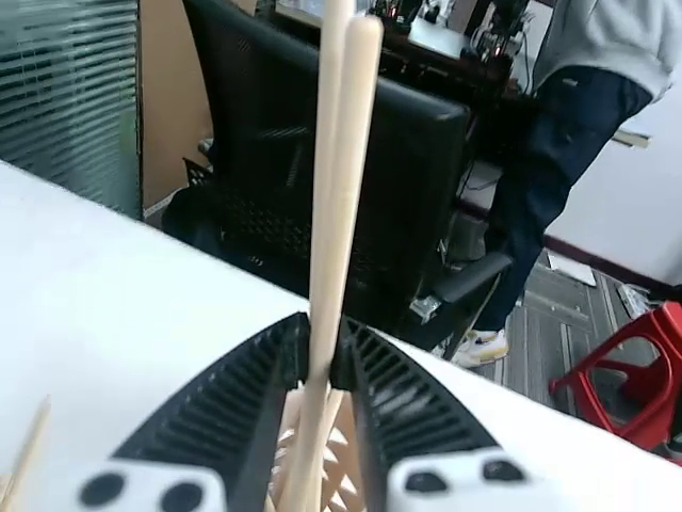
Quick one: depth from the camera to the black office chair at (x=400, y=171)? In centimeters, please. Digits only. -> 51.0
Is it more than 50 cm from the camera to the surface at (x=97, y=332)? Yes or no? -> no
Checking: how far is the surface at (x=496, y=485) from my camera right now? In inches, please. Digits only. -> 2.9
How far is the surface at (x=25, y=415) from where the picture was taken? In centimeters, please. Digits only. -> 30.7
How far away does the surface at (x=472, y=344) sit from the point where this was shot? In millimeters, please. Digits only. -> 1375
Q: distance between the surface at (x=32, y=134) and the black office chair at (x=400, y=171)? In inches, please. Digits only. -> 27.9
